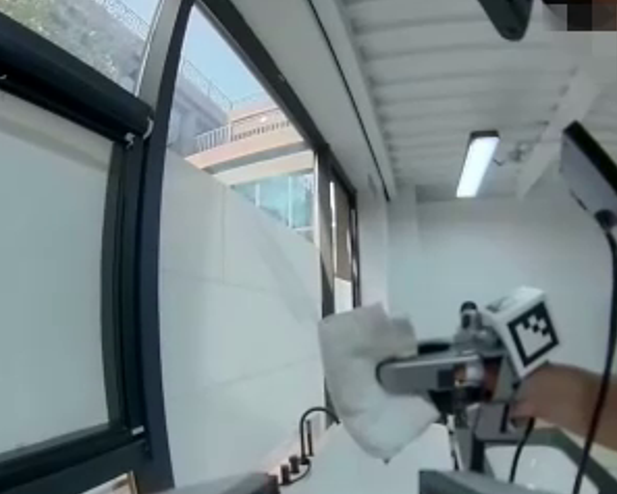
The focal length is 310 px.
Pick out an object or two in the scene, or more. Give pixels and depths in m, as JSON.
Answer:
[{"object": "cloth", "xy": [368, 380], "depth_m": 0.278}]

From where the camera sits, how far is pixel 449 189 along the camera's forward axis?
296.7cm

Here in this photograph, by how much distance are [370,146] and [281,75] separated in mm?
863

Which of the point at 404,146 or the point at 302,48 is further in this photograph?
the point at 404,146

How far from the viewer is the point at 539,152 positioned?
213.0 cm

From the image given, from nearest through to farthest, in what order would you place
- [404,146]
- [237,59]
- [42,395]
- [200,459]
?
[42,395] < [200,459] < [237,59] < [404,146]

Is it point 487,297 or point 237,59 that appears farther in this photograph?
point 487,297

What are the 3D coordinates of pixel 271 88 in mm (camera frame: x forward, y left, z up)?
(1538, 186, 796)

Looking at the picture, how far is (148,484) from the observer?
0.527 meters

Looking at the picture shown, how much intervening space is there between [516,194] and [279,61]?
2509 millimetres

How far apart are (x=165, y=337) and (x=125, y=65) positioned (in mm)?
735

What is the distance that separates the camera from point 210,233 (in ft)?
3.322

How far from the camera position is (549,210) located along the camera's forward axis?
261.5cm

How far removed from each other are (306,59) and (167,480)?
176.3 cm

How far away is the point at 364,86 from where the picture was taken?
1.689 meters

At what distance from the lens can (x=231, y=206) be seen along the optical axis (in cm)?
114.4

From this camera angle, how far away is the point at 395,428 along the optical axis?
0.259 m

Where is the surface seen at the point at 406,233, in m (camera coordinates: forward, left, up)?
(2.830, -0.891, 0.142)
